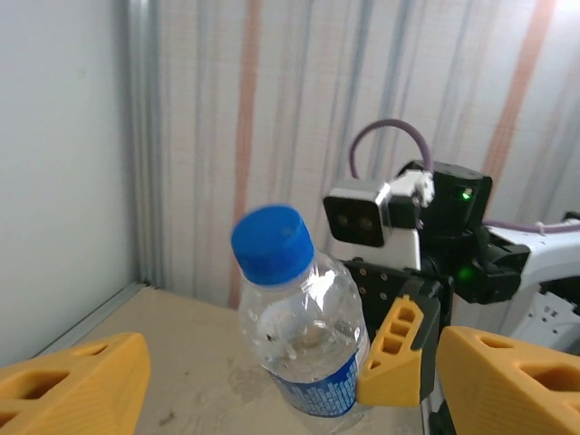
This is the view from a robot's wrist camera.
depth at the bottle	14.5 centimetres
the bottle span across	5.7 centimetres
